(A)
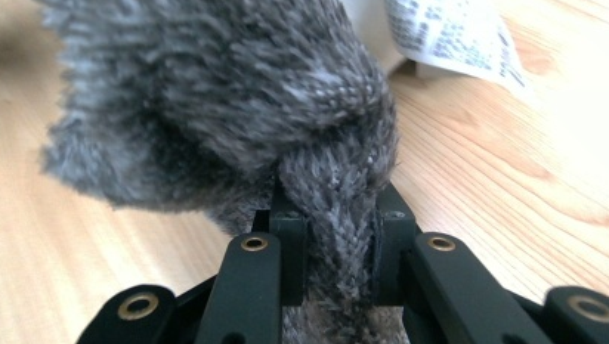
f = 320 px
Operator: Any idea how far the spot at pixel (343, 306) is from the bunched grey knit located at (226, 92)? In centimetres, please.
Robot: 6.0 cm
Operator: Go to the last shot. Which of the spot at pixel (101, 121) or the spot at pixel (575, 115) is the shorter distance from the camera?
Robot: the spot at pixel (101, 121)
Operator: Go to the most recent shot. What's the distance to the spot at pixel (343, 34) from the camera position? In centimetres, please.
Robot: 7.1 cm
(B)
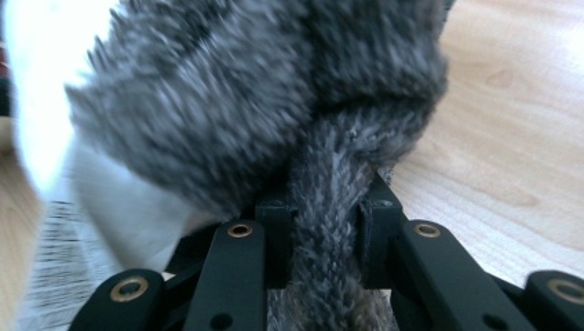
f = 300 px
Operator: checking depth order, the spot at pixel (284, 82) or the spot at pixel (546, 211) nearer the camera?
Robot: the spot at pixel (284, 82)
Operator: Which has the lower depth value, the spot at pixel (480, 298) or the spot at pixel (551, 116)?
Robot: the spot at pixel (480, 298)
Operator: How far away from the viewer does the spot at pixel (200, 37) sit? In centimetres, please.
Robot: 7.1 cm
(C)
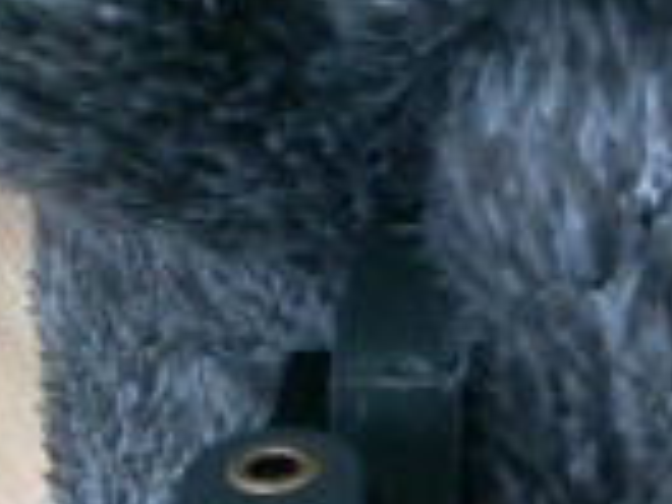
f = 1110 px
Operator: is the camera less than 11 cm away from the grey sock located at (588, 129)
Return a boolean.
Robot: true
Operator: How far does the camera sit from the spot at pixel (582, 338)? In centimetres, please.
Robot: 7.6 cm
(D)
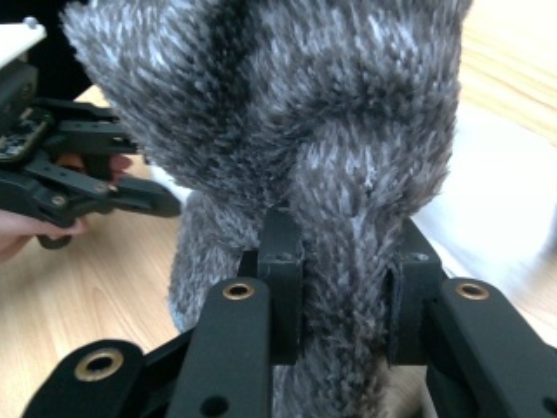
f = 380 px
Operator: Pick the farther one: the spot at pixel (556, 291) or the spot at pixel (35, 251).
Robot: the spot at pixel (35, 251)
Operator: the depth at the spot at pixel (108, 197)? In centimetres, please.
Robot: 22.4 cm
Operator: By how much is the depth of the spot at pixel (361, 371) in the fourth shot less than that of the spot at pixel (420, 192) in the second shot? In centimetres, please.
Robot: 8.2 cm
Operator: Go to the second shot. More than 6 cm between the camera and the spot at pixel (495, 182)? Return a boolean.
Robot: true
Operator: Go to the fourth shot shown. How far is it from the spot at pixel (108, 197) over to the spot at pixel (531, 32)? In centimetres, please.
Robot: 32.8 cm
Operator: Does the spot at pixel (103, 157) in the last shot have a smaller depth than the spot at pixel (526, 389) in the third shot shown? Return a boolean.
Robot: false
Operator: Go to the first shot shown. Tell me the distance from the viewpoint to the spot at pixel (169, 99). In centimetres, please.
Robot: 7.1 cm
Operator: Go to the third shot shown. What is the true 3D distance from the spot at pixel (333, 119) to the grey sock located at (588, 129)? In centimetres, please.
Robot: 2.4 cm
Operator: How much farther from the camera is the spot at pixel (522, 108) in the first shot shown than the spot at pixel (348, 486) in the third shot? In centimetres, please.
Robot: 11.7 cm
